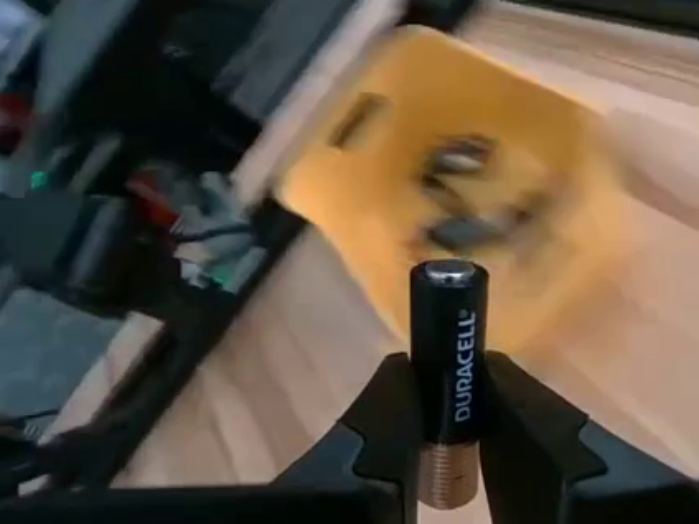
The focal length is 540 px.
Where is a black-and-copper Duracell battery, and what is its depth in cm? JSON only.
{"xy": [450, 282], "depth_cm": 9.0}
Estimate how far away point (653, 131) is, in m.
0.30
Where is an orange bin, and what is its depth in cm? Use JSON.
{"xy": [432, 93], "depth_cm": 36.5}
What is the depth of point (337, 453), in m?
0.07
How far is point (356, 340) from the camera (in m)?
0.38
